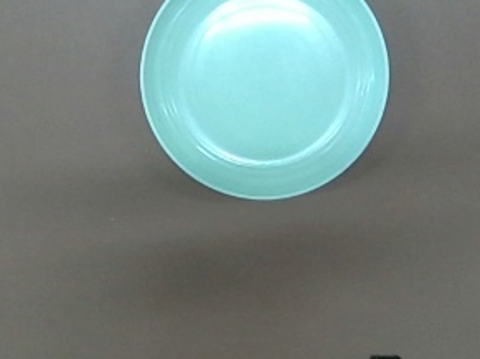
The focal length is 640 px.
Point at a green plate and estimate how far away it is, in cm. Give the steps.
Location: (263, 60)
Edge pixels: (141, 75), (388, 75)
Size in the image = 388 - 141 = 247 px
Actual size: about 19.6 cm
Depth = focal length * actual size / size in the image = 640 * 19.6 / 247 = 50.8 cm
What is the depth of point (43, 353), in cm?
56.9
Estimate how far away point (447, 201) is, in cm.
54.1
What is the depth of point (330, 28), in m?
0.516
